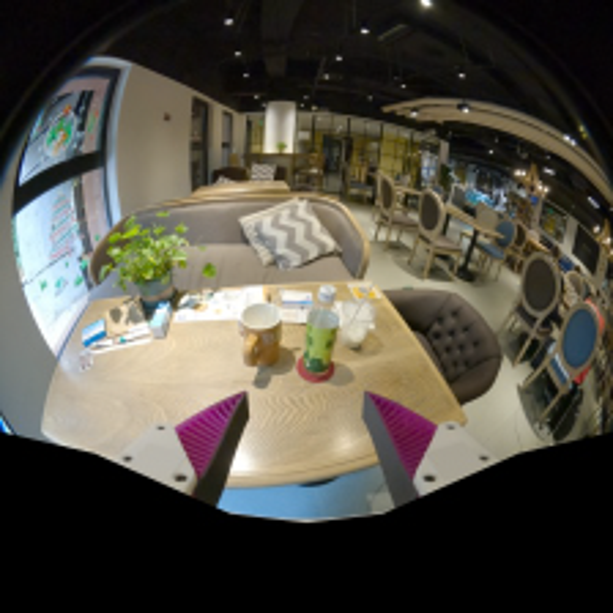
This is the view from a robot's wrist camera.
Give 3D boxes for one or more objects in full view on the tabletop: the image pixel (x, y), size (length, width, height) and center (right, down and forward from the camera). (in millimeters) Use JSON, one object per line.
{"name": "orange and white mug", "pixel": [261, 324], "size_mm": [125, 88, 128], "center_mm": [-99, 82, 515]}

